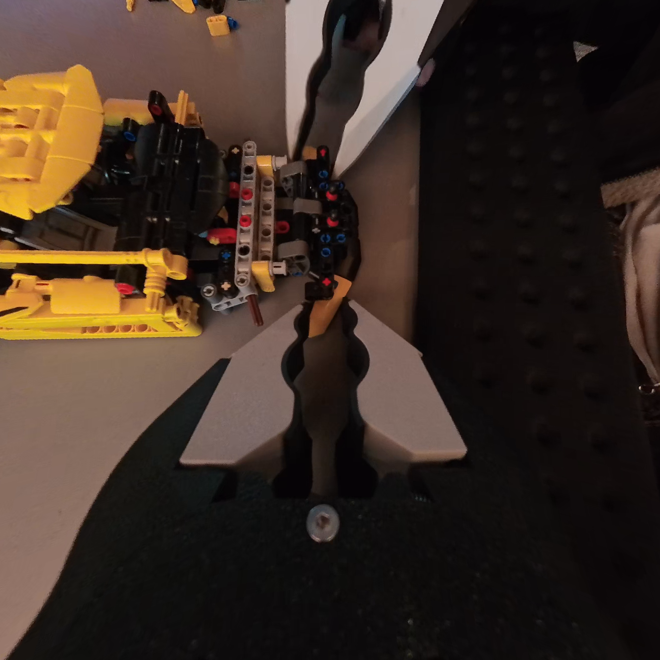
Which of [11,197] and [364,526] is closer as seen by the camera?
[364,526]

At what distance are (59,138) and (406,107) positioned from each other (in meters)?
0.202

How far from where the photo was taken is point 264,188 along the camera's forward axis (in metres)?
0.154

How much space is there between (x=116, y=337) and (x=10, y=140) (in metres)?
0.085

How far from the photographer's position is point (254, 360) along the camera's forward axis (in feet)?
0.306

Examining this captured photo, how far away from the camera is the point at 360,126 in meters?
0.147

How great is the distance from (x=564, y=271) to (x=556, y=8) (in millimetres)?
208

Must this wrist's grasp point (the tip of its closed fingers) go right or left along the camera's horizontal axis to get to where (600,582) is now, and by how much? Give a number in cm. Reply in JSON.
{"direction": "right", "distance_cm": 10.2}

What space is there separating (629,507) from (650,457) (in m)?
0.024

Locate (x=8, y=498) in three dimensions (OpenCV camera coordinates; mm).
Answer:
(-151, 79, 130)

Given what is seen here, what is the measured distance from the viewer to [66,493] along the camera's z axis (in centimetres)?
13.1

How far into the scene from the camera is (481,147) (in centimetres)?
16.2

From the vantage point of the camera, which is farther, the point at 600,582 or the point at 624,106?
the point at 624,106

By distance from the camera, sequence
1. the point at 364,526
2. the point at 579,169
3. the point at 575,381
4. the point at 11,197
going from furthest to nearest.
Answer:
the point at 579,169
the point at 575,381
the point at 11,197
the point at 364,526

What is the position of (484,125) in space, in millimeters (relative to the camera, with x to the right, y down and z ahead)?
(93, -123, 167)

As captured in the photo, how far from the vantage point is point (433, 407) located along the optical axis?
77mm

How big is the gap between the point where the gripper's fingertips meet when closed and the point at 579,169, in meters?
0.161

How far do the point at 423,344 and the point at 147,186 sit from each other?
0.491 ft

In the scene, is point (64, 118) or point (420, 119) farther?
point (420, 119)

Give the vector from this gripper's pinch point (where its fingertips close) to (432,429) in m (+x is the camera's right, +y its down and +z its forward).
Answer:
(0.026, 0.040, -0.082)

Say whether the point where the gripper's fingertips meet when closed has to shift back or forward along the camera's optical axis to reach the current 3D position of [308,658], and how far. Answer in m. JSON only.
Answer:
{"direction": "back", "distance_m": 0.116}

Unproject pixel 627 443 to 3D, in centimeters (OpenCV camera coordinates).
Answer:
(12.7, 4.8, 11.8)

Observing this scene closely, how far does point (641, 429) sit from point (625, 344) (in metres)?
0.038

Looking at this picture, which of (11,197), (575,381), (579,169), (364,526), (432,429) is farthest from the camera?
(579,169)

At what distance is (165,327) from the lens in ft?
0.450

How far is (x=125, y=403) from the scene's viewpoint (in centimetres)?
14.2

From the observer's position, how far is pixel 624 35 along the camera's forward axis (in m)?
0.205
